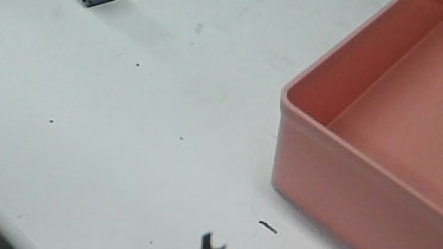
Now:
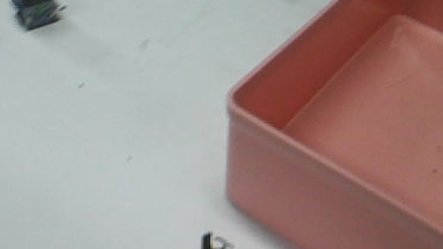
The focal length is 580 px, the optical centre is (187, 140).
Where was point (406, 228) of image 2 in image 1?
out of view
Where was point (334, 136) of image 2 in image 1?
[381, 132]
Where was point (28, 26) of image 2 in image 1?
[88, 3]
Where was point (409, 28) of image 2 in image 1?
out of view
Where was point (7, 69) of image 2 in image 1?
[67, 44]
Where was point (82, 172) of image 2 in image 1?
[134, 150]
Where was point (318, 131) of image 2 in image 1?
[366, 126]
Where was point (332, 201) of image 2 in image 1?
[378, 198]
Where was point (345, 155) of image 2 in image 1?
[390, 151]
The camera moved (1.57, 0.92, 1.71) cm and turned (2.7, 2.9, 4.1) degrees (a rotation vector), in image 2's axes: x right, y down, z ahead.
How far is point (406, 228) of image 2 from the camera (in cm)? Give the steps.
In image 1: out of view, so can't triangulate
Depth by eye ≈ 32.5 cm
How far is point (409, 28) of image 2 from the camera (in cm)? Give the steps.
In image 1: out of view, so can't triangulate
Depth by eye ≈ 57.8 cm
